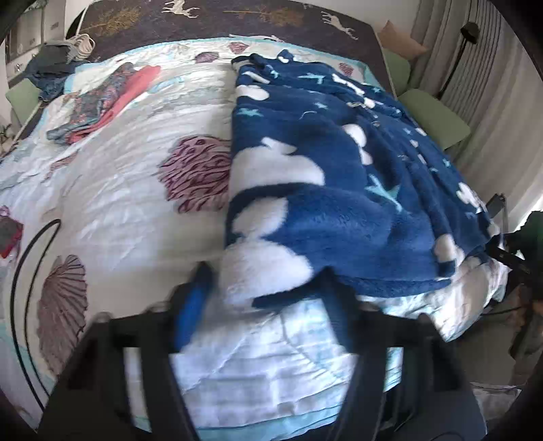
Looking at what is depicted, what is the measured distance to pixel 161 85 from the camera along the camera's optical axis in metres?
0.336

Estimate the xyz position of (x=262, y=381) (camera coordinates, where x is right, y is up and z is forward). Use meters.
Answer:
(0.000, -0.092, 0.089)

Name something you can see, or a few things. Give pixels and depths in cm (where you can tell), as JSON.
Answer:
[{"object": "blue fleece garment", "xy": [339, 190]}, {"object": "shell-print quilt", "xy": [119, 190], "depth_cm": 15.1}]

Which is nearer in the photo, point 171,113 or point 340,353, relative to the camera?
point 340,353

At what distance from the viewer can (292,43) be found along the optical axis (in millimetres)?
760

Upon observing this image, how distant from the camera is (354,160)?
0.472 feet

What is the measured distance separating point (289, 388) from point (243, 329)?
1.82 inches

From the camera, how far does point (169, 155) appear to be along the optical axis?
17.6 cm

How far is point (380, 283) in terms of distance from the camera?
114 millimetres

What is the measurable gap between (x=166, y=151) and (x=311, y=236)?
0.159 metres

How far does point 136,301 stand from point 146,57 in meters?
0.972

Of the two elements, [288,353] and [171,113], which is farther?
[171,113]

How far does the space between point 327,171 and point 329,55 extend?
1082 mm

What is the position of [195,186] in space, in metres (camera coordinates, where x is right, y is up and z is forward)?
(-0.051, 0.022, 0.152)

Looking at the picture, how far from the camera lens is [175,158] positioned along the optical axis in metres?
0.172

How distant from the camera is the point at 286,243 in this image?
94 mm

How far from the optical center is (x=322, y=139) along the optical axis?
150 mm

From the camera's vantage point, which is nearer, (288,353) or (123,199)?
(288,353)
